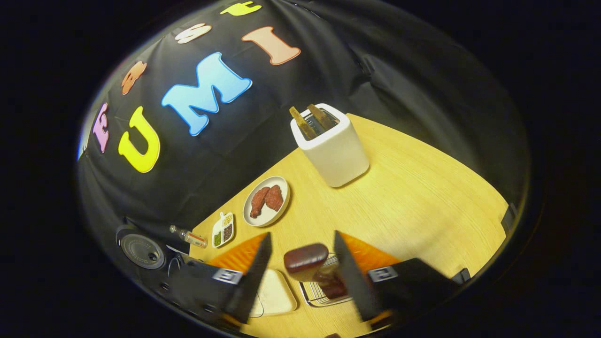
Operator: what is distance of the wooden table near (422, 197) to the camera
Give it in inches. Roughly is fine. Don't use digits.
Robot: nine inches
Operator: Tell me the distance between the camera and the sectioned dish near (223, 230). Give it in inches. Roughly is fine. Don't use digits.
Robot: twenty inches
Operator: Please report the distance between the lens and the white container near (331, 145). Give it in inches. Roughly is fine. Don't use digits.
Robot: eleven inches
